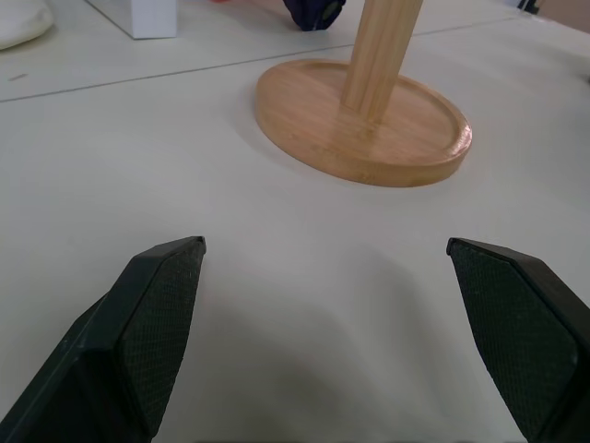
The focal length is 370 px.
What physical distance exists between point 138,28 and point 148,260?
0.248 meters

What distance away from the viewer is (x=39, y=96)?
189 mm

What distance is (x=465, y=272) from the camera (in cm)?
9.2

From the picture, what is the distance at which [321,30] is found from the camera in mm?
344

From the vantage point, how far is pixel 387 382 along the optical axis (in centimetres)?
10.4

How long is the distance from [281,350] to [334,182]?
0.095 m

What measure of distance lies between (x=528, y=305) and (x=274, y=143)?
0.499 feet

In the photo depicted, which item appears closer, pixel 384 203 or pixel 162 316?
pixel 162 316

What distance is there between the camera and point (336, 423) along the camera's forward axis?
0.097m

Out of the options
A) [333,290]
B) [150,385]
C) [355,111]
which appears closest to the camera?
[150,385]

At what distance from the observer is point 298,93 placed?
22.0 centimetres

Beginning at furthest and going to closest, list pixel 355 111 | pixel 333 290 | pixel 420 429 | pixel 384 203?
pixel 355 111, pixel 384 203, pixel 333 290, pixel 420 429

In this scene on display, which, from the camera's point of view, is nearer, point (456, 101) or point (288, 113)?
point (288, 113)

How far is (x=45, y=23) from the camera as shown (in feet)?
0.748

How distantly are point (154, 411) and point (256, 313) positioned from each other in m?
0.050

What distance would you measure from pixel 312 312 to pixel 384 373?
0.028 m

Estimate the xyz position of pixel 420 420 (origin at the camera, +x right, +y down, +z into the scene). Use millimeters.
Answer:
(34, 54, 98)

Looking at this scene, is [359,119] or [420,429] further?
[359,119]

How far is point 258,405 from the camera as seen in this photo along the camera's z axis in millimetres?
95

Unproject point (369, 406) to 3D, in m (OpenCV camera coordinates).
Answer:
(0.021, 0.051, 0.100)

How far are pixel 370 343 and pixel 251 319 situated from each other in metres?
0.038

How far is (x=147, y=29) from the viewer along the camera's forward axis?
261 millimetres

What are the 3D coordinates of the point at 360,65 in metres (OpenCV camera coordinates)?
(0.037, -0.088, 0.201)
